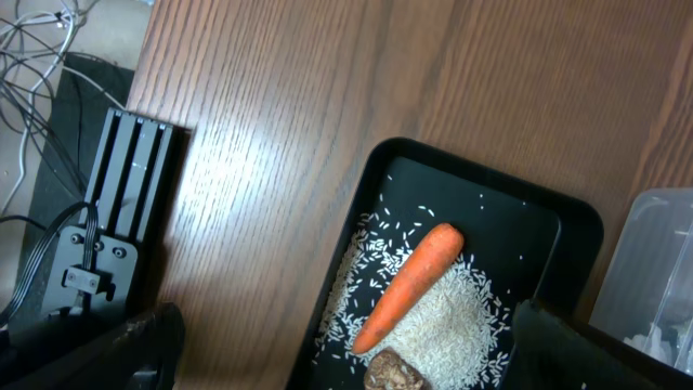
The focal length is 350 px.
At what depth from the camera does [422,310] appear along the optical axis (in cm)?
29.7

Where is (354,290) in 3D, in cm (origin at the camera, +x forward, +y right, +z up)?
(30.7, 0.5, -8.3)

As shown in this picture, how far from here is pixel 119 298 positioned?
0.915 feet

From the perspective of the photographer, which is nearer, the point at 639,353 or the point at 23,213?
the point at 639,353

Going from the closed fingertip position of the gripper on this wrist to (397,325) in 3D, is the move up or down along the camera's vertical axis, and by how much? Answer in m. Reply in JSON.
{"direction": "down", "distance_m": 0.077}

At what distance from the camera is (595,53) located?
292 mm

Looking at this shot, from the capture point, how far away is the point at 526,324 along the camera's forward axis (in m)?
0.090

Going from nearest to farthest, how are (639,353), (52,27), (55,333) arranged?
(639,353), (55,333), (52,27)

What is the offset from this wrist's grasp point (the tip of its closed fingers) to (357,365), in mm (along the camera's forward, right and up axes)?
(215, 9, -117)

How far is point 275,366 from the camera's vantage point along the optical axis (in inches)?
12.44

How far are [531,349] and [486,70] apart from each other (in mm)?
262

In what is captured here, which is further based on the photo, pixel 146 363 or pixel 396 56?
pixel 396 56

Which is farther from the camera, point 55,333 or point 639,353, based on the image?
point 55,333

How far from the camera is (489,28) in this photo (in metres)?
0.293

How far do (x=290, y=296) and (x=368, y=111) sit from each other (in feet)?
0.577

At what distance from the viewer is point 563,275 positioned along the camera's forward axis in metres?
0.283

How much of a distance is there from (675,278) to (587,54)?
185 mm

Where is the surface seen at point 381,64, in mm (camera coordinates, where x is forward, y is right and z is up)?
(298, 28, 112)

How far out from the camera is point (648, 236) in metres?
0.275

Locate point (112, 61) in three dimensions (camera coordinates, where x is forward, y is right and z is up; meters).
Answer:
(1.063, -0.724, 0.412)

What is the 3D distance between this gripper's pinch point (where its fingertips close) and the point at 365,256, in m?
0.211

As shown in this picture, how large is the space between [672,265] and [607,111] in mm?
131

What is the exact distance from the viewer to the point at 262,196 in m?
0.308

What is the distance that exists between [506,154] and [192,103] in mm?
274

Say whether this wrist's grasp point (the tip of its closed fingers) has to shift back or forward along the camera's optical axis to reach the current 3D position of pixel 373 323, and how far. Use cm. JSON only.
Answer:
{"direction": "forward", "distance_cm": 19.8}

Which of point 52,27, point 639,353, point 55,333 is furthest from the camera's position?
point 52,27

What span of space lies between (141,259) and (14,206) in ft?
3.917
